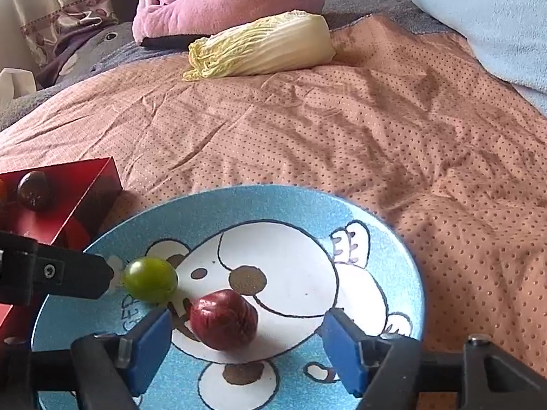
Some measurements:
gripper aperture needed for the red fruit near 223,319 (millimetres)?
34
